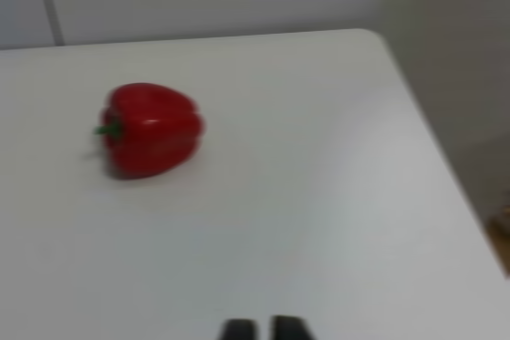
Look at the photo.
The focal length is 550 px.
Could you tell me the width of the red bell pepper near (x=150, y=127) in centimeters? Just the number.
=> 9.0
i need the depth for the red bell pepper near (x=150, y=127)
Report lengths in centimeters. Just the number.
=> 48.3
